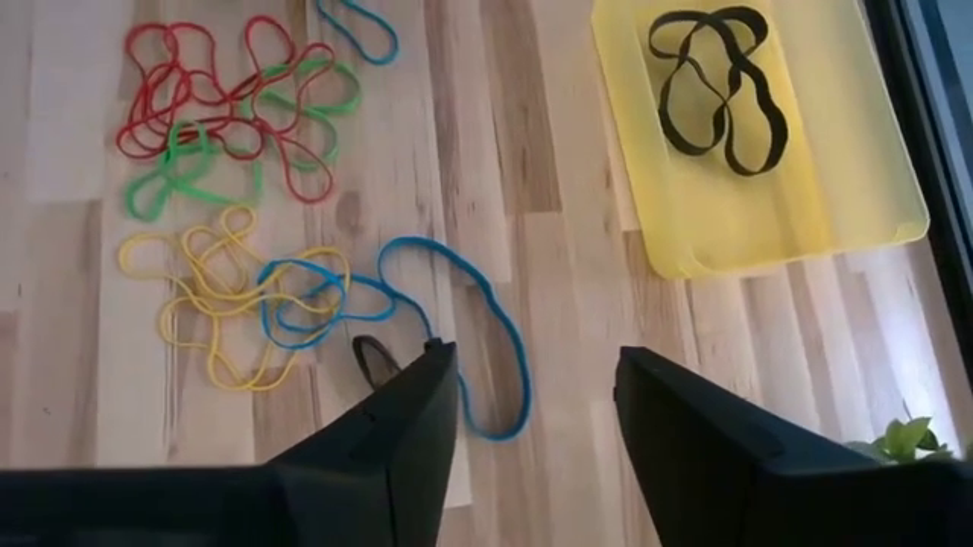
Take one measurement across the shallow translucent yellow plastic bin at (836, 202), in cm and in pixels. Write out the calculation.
Actual span ≈ 19.3 cm
Edges: (622, 143), (887, 98)
Span in the image = √((887 − 622)² + (143 − 98)²) = 269 px
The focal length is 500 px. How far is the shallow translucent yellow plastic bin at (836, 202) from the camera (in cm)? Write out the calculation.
Distance = focal length × actual span / span in the image = 500 × 19.3 / 269 = 35.9 cm
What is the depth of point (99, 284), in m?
0.304
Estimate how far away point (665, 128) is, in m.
0.381
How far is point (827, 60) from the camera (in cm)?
39.5
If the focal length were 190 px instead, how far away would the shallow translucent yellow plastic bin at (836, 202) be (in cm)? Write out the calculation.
Distance = focal length × actual span / span in the image = 190 × 19.3 / 269 = 13.6 cm
